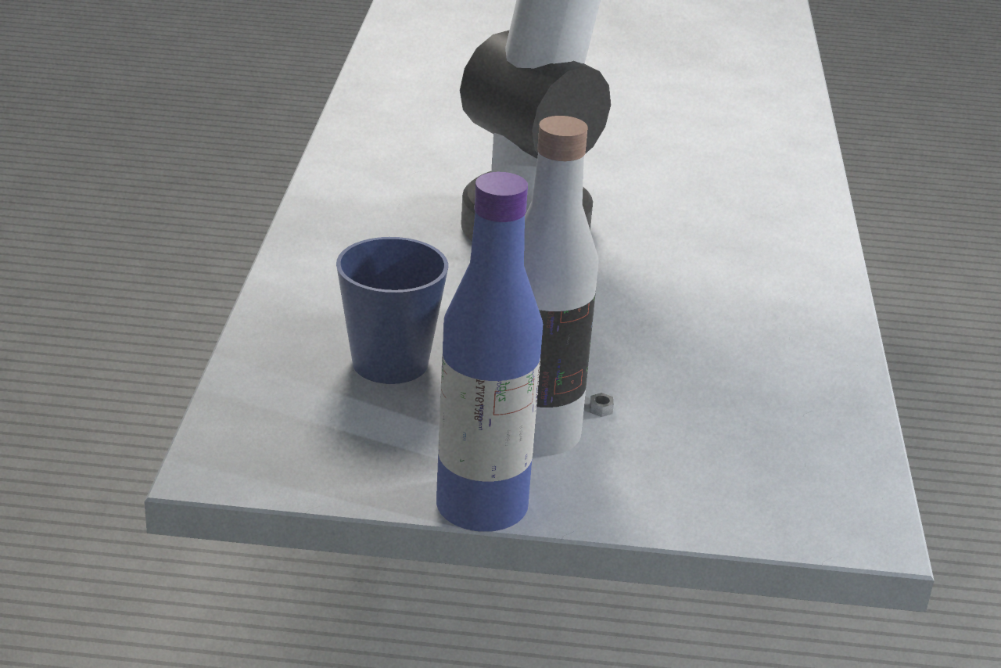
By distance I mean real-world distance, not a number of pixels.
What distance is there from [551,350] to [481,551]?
138 mm

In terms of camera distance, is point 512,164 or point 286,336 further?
point 512,164

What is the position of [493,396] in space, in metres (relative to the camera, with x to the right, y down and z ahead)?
(-0.004, 0.037, 0.947)

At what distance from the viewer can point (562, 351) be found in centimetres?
103.1

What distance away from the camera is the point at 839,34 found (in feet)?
11.921

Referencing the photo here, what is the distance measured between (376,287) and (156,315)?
1.356 m

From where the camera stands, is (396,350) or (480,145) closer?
(396,350)

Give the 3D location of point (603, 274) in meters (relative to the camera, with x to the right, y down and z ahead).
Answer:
(0.084, -0.049, 1.290)

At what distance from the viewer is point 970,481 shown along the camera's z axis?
7.193 ft

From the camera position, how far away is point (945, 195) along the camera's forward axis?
2951 mm

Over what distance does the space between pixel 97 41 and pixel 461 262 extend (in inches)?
90.09

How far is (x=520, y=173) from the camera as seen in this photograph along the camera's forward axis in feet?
4.211

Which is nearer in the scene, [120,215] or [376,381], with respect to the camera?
[376,381]

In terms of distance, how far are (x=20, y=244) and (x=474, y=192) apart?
149.4 centimetres

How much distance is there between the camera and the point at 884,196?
2.932 metres

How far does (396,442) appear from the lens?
1.078 metres

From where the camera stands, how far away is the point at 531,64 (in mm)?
1240
